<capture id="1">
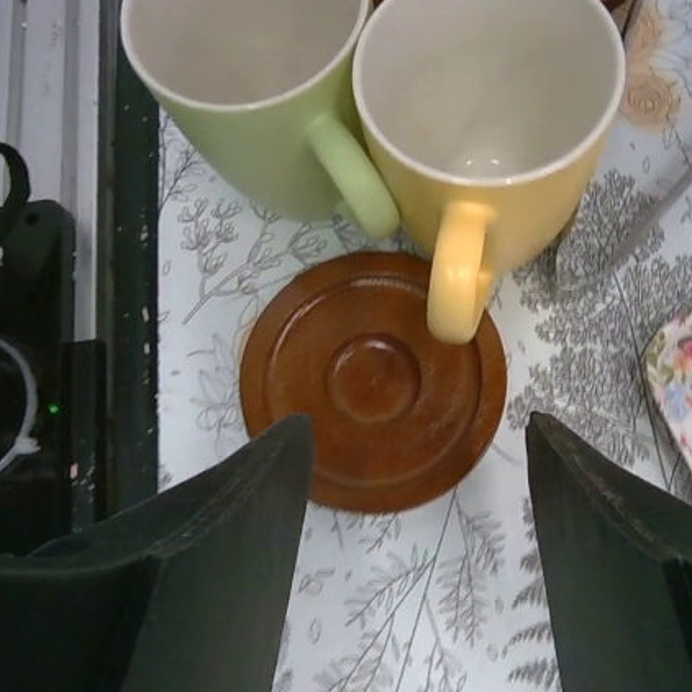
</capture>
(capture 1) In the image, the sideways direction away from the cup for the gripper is left.
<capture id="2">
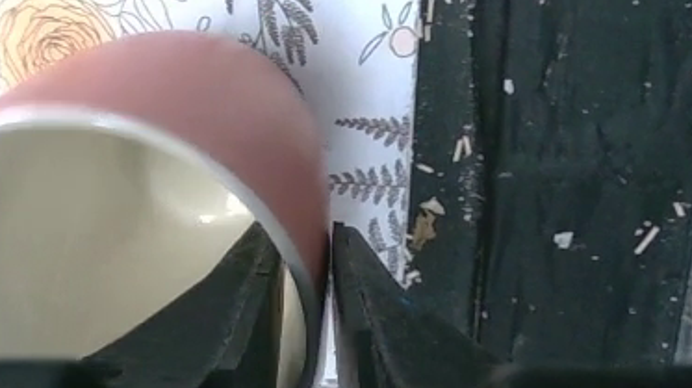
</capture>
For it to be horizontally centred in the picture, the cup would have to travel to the right.
